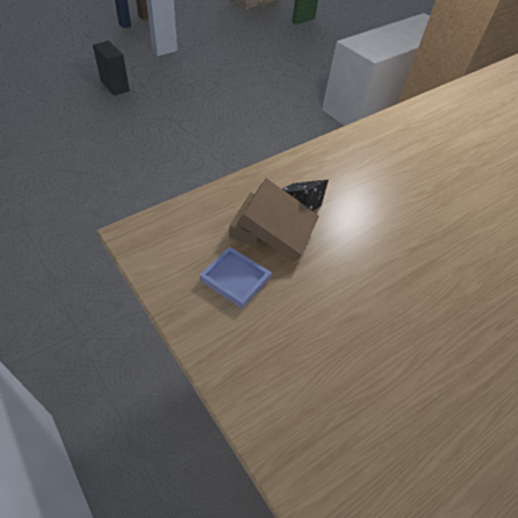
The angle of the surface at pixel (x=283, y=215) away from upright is 66 degrees.
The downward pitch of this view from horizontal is 50 degrees.
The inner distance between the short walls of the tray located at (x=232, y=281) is 91 mm.
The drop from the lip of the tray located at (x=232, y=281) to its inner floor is 11 mm.
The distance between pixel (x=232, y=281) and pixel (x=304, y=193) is 258 mm.
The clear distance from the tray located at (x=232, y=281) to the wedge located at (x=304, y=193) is 190 mm.
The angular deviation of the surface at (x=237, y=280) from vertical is 90 degrees.
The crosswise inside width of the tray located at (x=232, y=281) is 79 mm.
